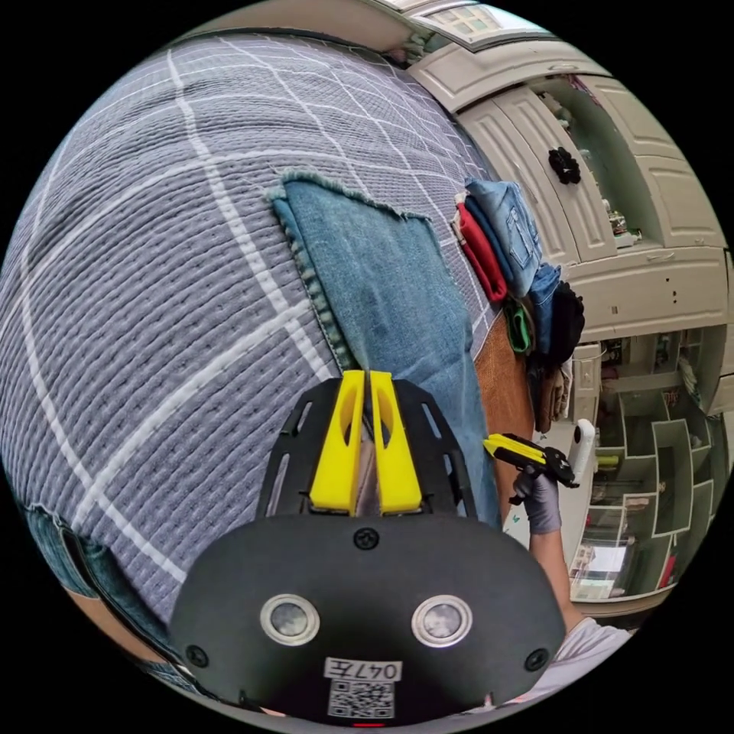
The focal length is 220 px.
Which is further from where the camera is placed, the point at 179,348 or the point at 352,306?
the point at 352,306

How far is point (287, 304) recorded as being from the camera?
23.5 cm

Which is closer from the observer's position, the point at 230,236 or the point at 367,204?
the point at 230,236

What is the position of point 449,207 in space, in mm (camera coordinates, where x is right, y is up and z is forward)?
(278, 567, 584)

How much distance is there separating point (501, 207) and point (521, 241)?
178mm

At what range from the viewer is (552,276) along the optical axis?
70.3 centimetres

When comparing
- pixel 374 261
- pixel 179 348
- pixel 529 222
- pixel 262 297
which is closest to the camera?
pixel 179 348

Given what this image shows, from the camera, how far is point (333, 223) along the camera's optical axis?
0.26 meters

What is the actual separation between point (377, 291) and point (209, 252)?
23.0 cm

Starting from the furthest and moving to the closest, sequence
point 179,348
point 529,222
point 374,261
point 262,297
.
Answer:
point 529,222, point 374,261, point 262,297, point 179,348

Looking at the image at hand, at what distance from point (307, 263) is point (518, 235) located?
32.87 inches

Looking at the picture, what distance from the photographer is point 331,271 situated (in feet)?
0.83

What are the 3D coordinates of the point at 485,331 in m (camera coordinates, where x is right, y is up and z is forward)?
(0.387, 0.137, 0.653)

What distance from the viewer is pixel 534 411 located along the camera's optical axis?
112.3cm

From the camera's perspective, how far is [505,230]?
55.1 cm

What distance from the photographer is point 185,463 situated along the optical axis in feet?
0.50

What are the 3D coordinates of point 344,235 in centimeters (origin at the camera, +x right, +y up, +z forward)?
(-3.5, 19.5, 27.0)

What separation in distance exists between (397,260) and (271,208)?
22.8 centimetres

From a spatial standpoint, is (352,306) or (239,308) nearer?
(239,308)

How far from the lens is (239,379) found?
0.20 metres

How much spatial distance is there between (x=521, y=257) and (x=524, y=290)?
4.98 inches

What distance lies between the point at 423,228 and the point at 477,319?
334 mm

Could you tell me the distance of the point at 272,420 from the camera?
0.705 ft
